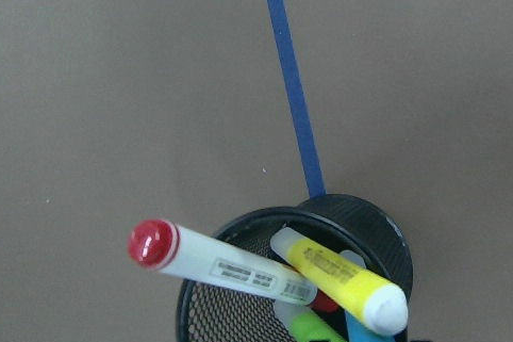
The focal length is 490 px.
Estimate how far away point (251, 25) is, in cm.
30.1
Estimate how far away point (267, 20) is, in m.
0.299
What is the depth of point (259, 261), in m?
0.195
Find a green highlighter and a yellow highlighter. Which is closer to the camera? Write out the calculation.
Green highlighter: at (299, 320), depth ≈ 21.7 cm
Yellow highlighter: at (373, 298), depth ≈ 15.2 cm
Compare the depths: 15.2 < 21.7
Answer: yellow highlighter
